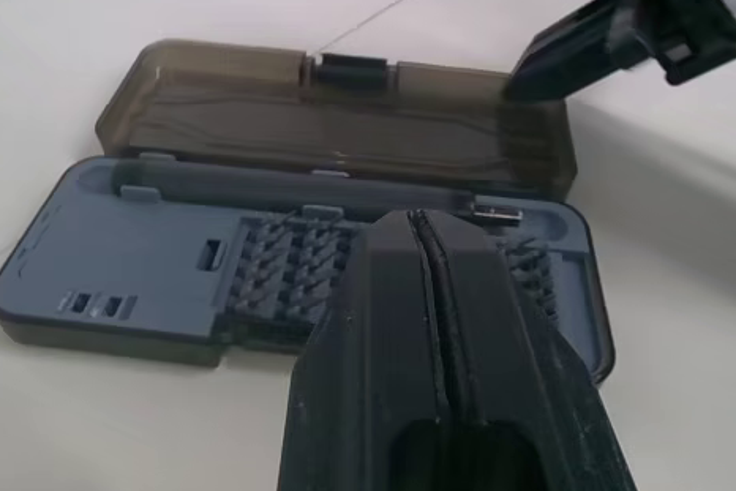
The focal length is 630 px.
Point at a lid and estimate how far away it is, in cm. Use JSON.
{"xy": [201, 101], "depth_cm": 29.2}
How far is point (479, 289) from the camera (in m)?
0.07
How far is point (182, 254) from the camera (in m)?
0.22
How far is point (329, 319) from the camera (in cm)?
7.1
